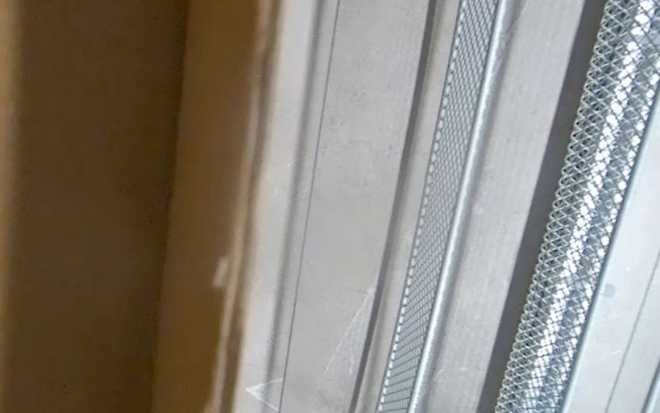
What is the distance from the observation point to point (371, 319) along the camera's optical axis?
0.478m

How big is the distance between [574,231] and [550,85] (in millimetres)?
98

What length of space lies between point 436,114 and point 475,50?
4.6 cm

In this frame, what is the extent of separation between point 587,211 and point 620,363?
13.6 cm

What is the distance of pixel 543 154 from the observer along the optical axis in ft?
1.548

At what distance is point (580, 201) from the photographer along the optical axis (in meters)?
0.449

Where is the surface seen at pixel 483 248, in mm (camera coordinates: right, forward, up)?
(108, 479, -34)

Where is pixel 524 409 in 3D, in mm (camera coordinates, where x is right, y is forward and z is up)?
(139, 473, -149)

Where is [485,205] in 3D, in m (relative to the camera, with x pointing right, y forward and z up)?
(0.107, 0.474, -0.003)

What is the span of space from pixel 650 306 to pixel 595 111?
0.154 metres

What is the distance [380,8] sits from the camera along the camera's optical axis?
1.439ft

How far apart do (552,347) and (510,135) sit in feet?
0.484

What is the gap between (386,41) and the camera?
44.3 cm

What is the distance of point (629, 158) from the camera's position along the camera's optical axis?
1.417 ft

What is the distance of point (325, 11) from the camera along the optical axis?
17.06 inches

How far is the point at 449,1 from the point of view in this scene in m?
0.444

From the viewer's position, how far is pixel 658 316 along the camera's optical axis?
502 mm
